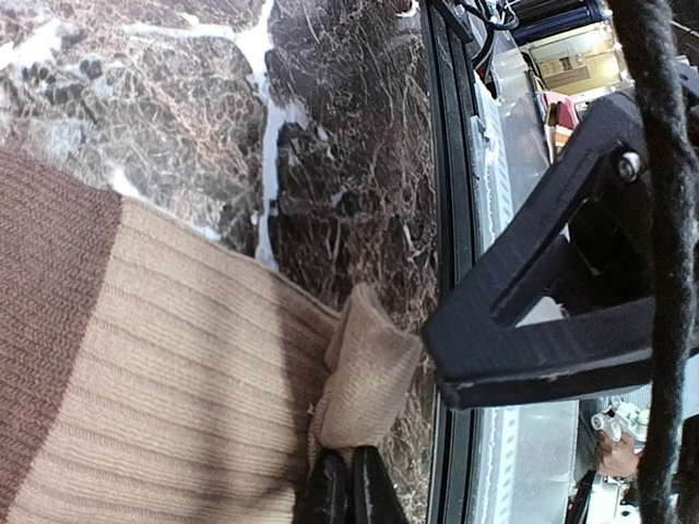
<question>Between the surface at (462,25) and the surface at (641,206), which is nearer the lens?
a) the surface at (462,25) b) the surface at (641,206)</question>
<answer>b) the surface at (641,206)</answer>
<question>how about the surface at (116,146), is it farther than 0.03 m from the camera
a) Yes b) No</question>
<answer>a) Yes</answer>
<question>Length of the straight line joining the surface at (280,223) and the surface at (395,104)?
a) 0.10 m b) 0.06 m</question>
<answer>a) 0.10 m</answer>
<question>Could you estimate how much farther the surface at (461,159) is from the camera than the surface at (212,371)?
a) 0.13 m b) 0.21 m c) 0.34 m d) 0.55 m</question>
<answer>a) 0.13 m</answer>
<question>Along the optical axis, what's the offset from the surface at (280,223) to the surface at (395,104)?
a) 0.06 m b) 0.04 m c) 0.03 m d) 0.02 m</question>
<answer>a) 0.06 m</answer>
